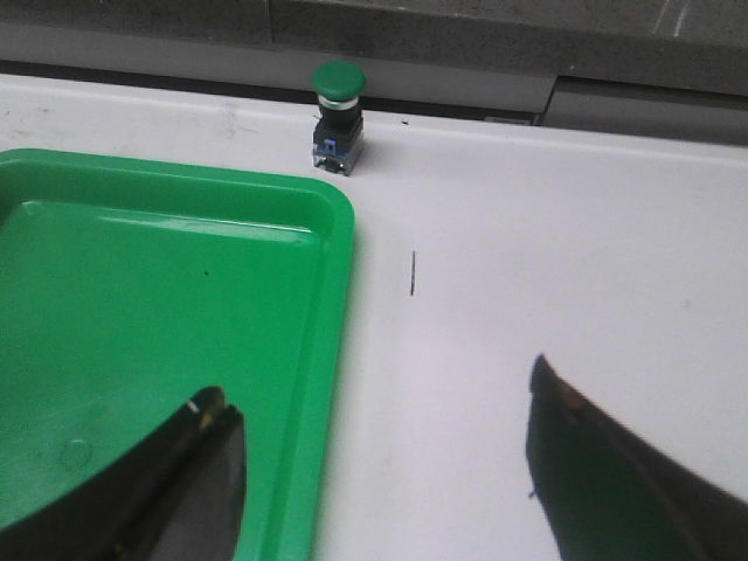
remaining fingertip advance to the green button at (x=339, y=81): 31.7 cm
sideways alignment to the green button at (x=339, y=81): left: 2.7 cm
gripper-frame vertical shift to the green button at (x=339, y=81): up: 5.1 cm
